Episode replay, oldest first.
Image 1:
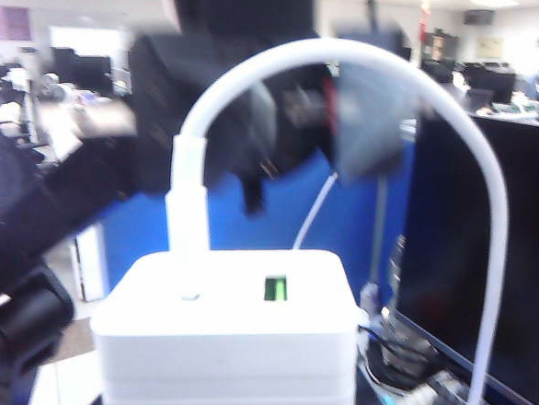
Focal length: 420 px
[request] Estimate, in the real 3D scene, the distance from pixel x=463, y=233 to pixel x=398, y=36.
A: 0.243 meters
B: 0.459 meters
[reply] B
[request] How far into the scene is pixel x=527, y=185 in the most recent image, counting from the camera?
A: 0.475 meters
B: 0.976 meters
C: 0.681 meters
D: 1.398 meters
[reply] A
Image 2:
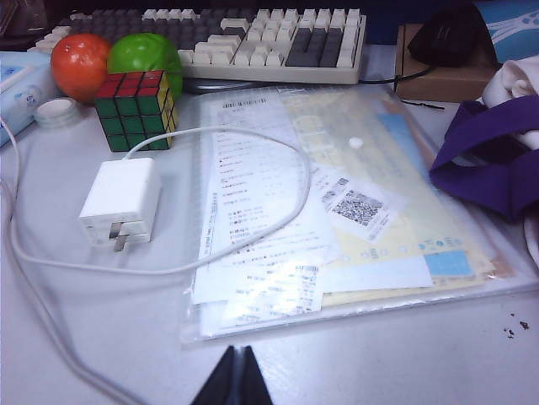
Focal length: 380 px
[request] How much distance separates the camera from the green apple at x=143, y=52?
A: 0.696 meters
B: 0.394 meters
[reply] B
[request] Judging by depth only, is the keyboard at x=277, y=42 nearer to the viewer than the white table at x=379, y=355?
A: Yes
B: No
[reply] B
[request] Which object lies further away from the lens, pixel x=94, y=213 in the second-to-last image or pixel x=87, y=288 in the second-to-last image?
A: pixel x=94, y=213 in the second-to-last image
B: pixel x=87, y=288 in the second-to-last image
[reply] B
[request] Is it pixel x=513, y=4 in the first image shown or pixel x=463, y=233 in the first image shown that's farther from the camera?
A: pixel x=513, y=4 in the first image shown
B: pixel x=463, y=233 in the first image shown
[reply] A
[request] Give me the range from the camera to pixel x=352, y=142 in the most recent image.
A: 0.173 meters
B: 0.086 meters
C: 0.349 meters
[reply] C
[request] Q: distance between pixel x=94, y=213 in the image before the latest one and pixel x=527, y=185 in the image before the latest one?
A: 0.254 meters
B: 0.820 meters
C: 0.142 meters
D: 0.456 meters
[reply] D
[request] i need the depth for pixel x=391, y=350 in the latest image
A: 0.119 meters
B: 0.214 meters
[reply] B
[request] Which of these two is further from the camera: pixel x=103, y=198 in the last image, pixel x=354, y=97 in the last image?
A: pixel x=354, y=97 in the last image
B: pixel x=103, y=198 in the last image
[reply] A
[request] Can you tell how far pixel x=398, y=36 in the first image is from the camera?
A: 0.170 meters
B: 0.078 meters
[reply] A
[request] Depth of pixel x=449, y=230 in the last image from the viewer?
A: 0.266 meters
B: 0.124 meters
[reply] A
